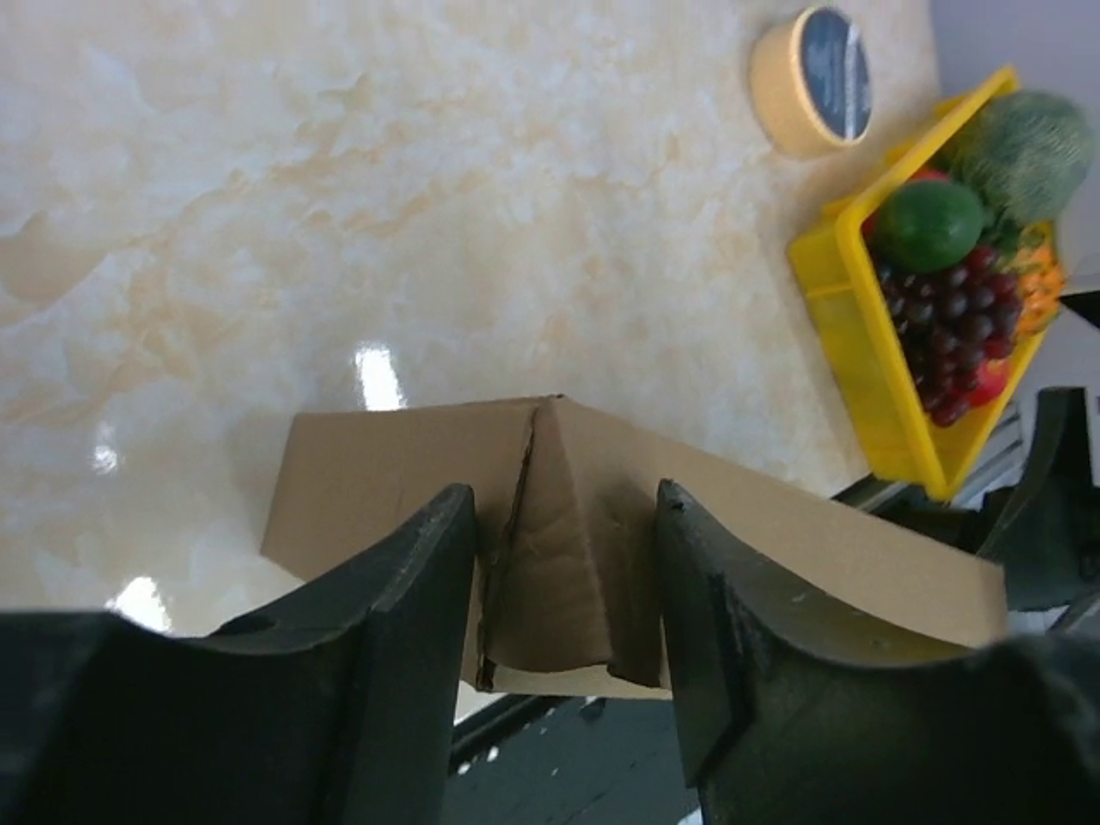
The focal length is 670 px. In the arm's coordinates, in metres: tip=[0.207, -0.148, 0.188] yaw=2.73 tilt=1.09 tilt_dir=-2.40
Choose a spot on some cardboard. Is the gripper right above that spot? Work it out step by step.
Cardboard: pixel (562, 476)
Where the gripper would land: (562, 499)
Error right in the image ≈ -0.006 m
Error up in the image ≈ 0.005 m
Image right, in the arm's axes = (cos(yaw), sin(yaw)) = (cos(2.73), sin(2.73)) = (-0.916, 0.400)
Image up, in the arm's axes = (-sin(yaw), cos(yaw)) = (-0.400, -0.916)
Move = error right × image right + error up × image up = -0.006 × (-0.916, 0.400) + 0.005 × (-0.400, -0.916) = (0.003, -0.007) m
New position = tip + move = (0.207, -0.148) + (0.003, -0.007) = (0.210, -0.155) m
Length of the move = √(0.003² + (-0.007)²) = 0.008 m
Lined up (within 0.02 m)? 0.008 < 0.02, so yes
